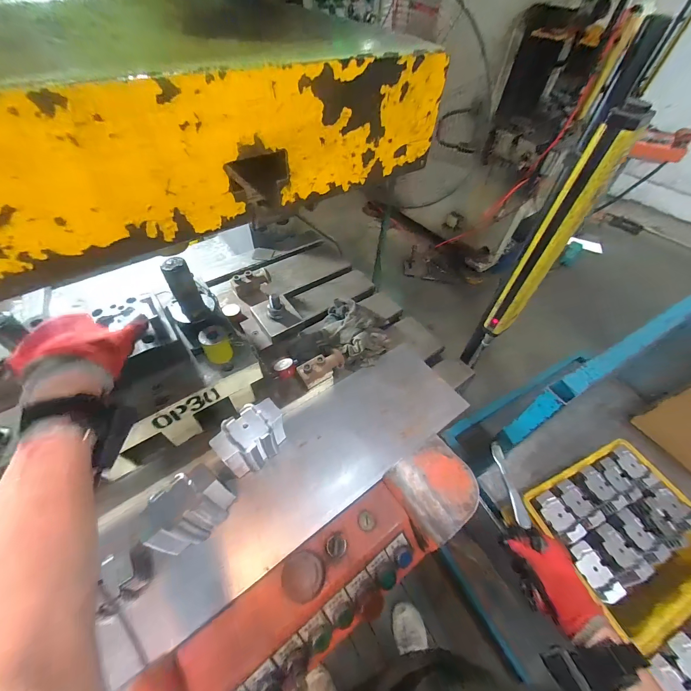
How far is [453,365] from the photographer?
0.700m

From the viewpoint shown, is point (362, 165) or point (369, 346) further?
point (369, 346)

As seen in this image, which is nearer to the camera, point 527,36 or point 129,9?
point 129,9

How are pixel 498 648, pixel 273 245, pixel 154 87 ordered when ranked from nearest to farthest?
pixel 154 87, pixel 273 245, pixel 498 648

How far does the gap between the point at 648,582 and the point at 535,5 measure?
205.8 cm

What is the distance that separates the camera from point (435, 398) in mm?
633

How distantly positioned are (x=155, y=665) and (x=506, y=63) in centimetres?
239.4

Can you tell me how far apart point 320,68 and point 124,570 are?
1.898 ft

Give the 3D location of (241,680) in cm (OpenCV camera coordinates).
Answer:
(-13.2, 42.3, 39.0)

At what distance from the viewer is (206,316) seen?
52.2 cm

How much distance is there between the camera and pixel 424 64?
0.699ft

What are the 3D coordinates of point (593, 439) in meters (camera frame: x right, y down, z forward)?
(0.680, 0.258, 0.849)

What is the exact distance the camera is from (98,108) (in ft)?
0.444

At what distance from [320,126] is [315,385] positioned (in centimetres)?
45.9

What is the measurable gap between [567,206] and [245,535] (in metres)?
0.661

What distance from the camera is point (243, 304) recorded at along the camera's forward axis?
0.734 metres

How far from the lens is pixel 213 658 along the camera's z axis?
1.294ft

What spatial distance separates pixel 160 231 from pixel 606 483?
91.9 cm

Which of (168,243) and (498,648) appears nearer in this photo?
(168,243)

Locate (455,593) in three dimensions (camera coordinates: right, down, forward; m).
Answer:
(0.388, 0.875, 1.091)

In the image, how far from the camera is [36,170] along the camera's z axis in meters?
0.136

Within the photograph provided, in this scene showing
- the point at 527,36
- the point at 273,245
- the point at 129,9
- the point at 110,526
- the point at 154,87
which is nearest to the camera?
the point at 154,87

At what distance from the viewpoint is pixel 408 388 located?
0.641m
